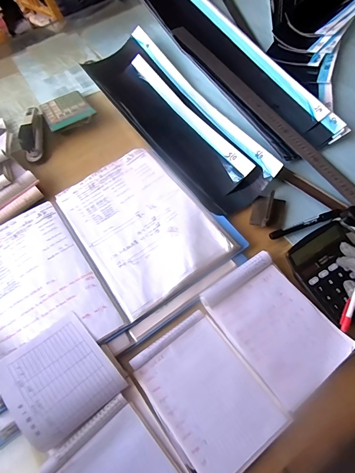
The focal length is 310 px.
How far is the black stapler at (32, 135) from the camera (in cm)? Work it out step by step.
Endpoints: (30, 107), (30, 162)
Real size: about 12.6 cm
Size in pixels = 162 - 107 = 55 px
Depth = focal length * real size / size in pixels = 310 * 12.6 / 55 = 71.0 cm
